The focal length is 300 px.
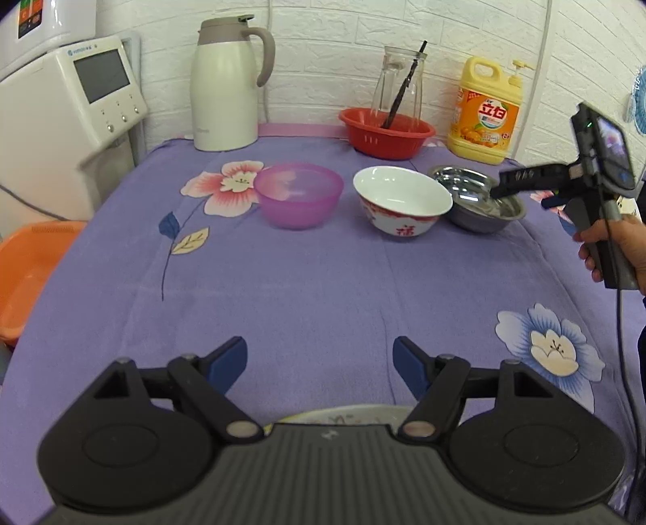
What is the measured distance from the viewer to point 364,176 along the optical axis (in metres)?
0.340

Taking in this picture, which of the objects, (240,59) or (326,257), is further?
(240,59)

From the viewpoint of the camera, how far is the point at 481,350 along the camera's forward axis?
229 mm

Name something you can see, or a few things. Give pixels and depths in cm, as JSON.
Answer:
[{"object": "plate", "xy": [334, 416], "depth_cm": 14.4}]

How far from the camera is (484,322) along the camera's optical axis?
0.827 ft

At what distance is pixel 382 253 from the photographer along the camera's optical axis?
31.1cm

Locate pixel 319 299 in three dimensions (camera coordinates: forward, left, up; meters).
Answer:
(0.257, 0.012, -0.026)

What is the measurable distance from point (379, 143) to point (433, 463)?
50.6cm

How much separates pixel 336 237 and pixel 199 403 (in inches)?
10.52

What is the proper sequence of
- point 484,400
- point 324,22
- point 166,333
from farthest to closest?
point 324,22
point 166,333
point 484,400

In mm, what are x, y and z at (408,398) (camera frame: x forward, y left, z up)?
(195, -53, -92)

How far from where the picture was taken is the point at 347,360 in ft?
0.706

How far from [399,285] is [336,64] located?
51.0 centimetres

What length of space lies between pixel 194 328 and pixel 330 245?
0.159 meters

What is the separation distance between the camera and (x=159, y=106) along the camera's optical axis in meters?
0.519

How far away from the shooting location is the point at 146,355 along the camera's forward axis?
194 millimetres

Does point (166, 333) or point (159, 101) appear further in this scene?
point (159, 101)

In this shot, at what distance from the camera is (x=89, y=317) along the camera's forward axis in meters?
0.207
